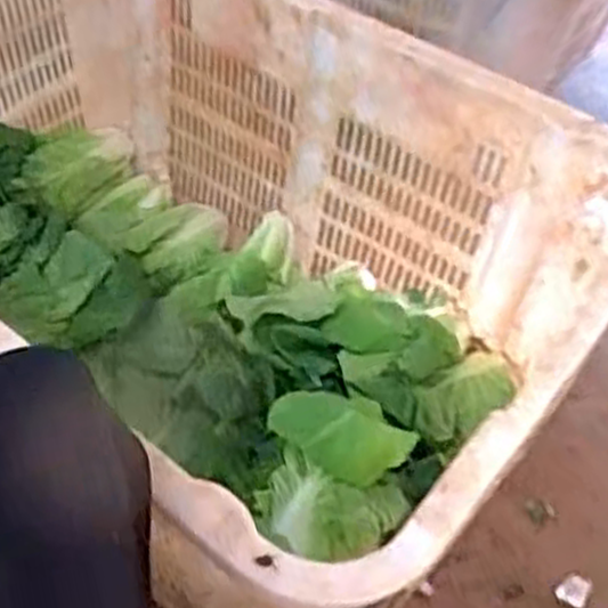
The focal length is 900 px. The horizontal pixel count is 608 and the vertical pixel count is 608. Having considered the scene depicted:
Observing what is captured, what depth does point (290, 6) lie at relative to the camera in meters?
0.827

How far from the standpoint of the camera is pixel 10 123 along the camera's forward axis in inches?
39.46

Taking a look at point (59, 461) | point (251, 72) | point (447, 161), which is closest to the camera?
point (59, 461)

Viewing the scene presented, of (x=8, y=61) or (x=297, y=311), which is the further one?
(x=8, y=61)

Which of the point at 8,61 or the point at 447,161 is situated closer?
the point at 447,161

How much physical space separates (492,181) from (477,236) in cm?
6.9

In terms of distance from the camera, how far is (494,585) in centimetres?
89.0

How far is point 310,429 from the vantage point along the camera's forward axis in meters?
0.735

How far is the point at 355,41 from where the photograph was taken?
2.695 feet

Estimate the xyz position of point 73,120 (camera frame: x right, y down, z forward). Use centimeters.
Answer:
(-28.3, -22.6, 107.2)

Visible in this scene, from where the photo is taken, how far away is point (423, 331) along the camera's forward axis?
86.6 cm

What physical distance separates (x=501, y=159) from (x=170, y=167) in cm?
44.6

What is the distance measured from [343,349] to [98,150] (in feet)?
1.424

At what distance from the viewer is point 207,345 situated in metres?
0.918

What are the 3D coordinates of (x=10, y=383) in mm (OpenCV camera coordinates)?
(-160, 44, 481)

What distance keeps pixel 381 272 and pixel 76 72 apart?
0.426 m

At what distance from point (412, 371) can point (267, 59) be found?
34.8 centimetres

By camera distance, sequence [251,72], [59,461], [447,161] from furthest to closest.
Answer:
[251,72] → [447,161] → [59,461]

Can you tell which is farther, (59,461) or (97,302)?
(97,302)

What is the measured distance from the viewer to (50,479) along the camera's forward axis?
1.691ft

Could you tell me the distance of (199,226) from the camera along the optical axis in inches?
41.01

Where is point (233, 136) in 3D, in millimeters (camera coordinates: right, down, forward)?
(-82, -194, 1027)

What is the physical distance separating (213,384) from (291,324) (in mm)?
121
